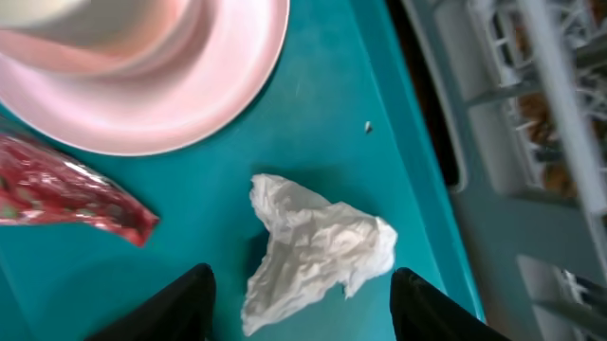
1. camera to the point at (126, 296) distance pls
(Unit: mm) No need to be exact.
Roughly 206 mm from the viewpoint.
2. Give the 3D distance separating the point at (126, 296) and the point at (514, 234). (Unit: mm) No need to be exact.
Best guess: 241 mm.
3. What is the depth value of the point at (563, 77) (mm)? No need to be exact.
Depth: 111 mm.
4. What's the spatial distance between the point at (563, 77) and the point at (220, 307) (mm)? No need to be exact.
Just about 222 mm.
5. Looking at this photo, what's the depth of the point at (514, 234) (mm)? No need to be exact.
About 162 mm from the camera.
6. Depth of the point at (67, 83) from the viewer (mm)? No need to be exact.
182 mm or so.
